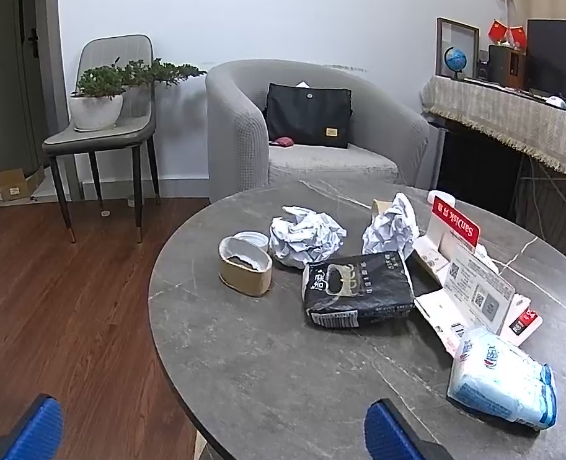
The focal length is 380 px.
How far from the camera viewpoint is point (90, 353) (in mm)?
860

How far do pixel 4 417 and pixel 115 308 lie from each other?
1.567 feet

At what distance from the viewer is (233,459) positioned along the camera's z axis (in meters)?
0.155

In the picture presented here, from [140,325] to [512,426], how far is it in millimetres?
984

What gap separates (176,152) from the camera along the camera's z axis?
177.0 centimetres

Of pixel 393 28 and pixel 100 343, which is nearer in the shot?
pixel 100 343

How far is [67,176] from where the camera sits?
1761 mm

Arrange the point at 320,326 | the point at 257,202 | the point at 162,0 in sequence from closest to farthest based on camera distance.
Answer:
the point at 320,326 < the point at 257,202 < the point at 162,0

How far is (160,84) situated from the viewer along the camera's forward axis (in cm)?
162.6

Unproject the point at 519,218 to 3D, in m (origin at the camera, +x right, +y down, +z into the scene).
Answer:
(1.174, -0.105, 1.624)

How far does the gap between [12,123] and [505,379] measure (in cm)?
281.7

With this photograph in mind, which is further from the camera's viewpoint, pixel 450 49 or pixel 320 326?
pixel 450 49

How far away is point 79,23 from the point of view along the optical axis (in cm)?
143.3

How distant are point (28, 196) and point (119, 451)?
72.36 inches

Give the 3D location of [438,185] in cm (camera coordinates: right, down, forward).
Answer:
(71.0, -22.1, 162.8)

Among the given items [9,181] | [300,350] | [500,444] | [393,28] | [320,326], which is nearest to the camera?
[500,444]

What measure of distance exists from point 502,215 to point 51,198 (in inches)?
94.18

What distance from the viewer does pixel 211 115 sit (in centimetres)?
125.1

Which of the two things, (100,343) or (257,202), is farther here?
(100,343)

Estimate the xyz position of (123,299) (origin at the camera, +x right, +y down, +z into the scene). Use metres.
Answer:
(-0.487, 0.206, 1.083)

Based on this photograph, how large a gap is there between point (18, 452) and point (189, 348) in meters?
0.157

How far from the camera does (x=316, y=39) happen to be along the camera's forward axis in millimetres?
1592

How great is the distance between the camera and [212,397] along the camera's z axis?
0.186m
